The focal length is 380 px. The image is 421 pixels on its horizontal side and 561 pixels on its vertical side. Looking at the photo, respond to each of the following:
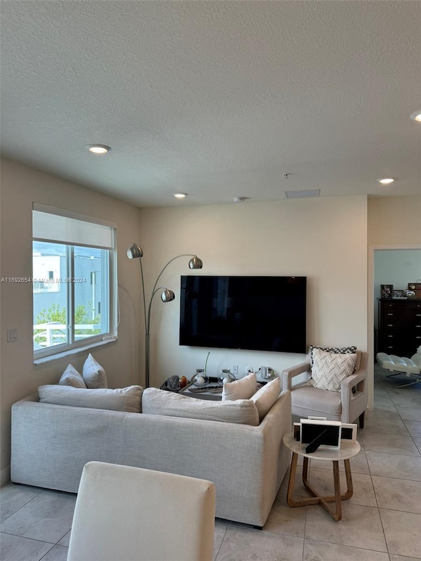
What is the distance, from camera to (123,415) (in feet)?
8.89

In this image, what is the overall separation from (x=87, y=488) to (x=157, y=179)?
305 cm

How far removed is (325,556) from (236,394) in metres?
1.10

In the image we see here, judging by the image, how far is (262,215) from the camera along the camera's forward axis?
4.89m

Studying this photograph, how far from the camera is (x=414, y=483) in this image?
3.04 m

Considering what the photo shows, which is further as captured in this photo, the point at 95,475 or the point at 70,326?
the point at 70,326

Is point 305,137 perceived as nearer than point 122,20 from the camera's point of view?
No

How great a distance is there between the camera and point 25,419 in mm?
2904

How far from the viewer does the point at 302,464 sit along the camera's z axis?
3365mm

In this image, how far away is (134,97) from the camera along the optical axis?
2088 mm

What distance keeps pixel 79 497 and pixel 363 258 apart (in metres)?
4.04

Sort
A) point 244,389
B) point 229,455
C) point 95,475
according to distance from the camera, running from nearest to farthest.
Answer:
1. point 95,475
2. point 229,455
3. point 244,389

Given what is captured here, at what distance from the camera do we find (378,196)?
4.64 meters

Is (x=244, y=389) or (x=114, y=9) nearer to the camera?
(x=114, y=9)

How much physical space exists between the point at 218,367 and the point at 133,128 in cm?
339

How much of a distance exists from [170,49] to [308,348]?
3790mm

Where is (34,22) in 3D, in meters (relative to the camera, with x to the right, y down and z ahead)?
(-0.68, -1.00, 1.48)

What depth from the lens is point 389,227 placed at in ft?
15.6

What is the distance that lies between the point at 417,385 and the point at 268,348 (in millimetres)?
2799

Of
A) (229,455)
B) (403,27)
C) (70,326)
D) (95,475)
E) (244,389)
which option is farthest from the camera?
(70,326)

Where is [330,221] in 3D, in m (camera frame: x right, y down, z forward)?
(1.45, -0.71, 4.61)

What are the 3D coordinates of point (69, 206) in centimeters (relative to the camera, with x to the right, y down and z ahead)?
(-143, -75, 388)

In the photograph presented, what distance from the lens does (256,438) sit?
2383mm
